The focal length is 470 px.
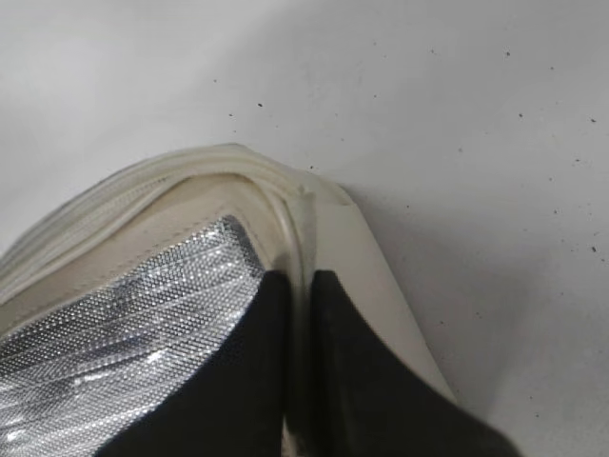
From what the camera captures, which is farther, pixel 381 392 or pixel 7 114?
pixel 7 114

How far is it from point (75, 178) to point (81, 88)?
5.6 cm

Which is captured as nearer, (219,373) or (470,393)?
(219,373)

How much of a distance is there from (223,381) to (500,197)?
191mm

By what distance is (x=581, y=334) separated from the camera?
22.1 centimetres

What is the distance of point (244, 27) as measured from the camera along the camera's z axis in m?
0.26

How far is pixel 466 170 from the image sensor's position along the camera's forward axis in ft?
0.76

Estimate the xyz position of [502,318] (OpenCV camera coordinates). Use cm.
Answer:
(9.7, 5.3, 23.1)

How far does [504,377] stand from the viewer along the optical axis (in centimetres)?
23.3

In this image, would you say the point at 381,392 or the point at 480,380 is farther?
the point at 480,380

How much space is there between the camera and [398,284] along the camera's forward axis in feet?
0.80

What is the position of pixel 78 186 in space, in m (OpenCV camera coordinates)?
(-0.143, -0.016, 0.295)

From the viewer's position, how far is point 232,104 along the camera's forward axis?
264mm

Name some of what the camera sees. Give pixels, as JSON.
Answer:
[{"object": "mesh", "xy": [123, 324]}]

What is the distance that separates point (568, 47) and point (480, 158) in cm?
6.1

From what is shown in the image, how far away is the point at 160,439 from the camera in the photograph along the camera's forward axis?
5.8cm

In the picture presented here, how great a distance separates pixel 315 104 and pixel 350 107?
19 millimetres

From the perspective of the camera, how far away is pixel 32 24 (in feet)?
0.98
